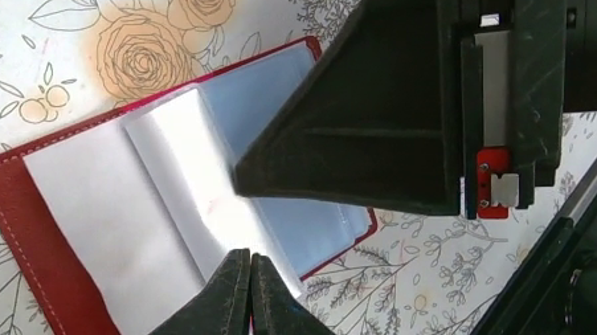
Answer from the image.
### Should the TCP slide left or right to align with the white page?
Left, that's it.

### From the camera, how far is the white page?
That's 21.0 centimeters.

